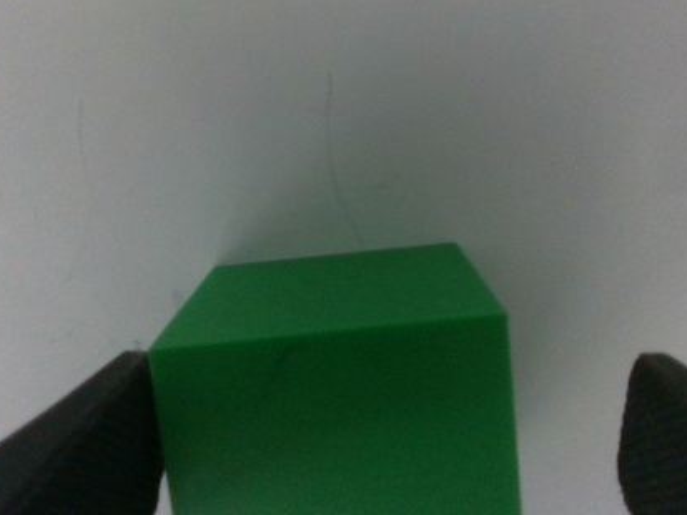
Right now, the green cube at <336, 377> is 22 mm from the gripper tips.
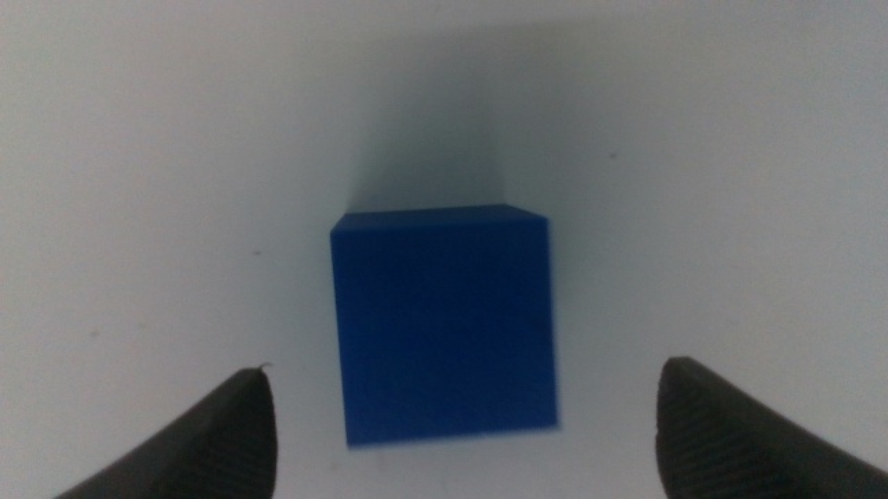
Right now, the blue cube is 28 mm from the gripper tips.
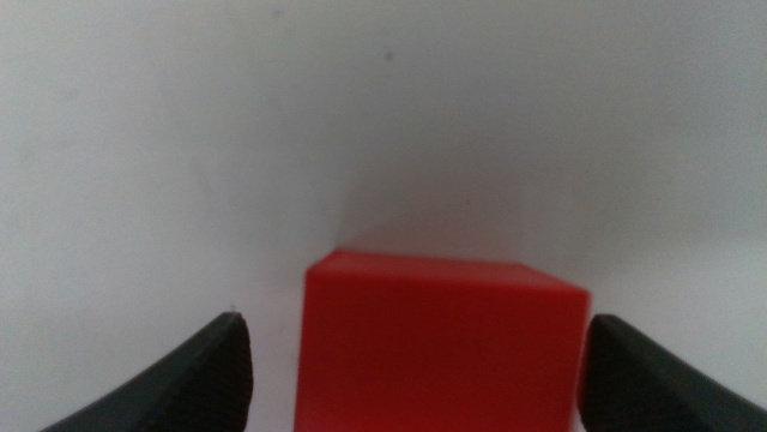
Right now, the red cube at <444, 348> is 17 mm from the gripper tips.
